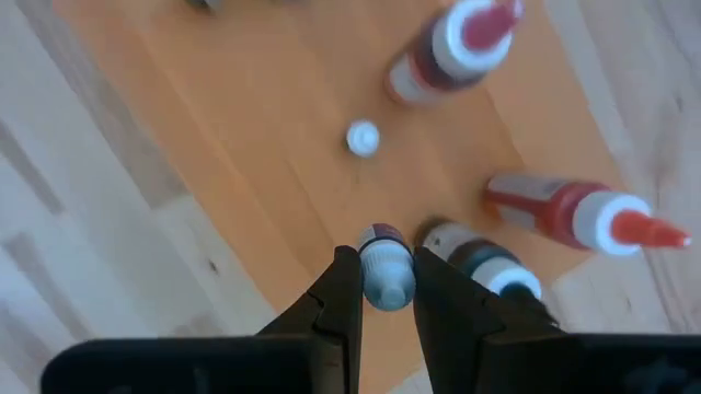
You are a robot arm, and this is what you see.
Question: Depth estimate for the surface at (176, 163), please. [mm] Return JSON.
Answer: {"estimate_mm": 220}

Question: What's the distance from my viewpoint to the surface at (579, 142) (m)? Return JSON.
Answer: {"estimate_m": 0.247}

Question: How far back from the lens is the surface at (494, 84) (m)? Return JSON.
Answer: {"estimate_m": 0.234}

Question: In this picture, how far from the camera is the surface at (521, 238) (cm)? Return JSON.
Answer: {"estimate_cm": 25.3}

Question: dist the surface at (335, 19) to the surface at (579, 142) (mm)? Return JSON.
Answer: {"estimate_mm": 187}

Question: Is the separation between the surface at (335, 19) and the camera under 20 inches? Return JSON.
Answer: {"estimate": true}

